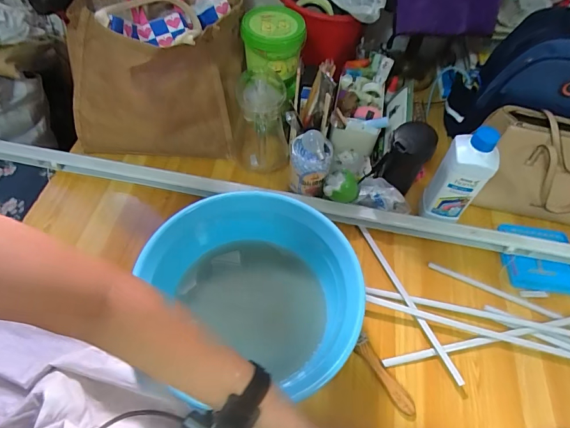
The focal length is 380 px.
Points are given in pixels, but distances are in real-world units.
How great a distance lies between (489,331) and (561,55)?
0.515 metres

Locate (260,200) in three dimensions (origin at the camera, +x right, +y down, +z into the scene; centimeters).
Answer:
(-4.4, -2.3, 67.6)

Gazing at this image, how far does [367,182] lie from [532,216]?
1.232 feet

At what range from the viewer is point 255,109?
0.717m

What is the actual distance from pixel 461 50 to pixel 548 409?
865mm

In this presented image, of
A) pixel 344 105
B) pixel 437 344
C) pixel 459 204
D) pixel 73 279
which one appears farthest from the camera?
pixel 344 105

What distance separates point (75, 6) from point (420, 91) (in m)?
0.848

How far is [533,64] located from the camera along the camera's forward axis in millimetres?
726

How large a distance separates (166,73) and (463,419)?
80.1cm

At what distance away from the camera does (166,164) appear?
85.3cm

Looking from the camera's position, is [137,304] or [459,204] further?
[459,204]

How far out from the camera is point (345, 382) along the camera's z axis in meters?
0.594

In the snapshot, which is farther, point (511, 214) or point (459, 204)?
point (511, 214)

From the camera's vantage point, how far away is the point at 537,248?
766 mm

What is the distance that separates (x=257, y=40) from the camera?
734 mm

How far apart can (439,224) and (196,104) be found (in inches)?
22.15

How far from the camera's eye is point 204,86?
777 millimetres

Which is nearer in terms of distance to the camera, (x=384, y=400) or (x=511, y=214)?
(x=384, y=400)

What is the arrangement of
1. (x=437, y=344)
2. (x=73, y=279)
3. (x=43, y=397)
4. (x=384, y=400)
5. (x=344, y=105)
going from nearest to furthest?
(x=73, y=279) → (x=43, y=397) → (x=384, y=400) → (x=437, y=344) → (x=344, y=105)

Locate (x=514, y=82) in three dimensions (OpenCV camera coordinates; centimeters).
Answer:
(45.9, -26.4, 76.5)

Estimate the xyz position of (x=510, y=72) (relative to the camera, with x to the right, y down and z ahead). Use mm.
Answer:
(450, -282, 761)

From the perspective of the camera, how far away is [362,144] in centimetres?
83.5

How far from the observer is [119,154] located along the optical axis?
850mm
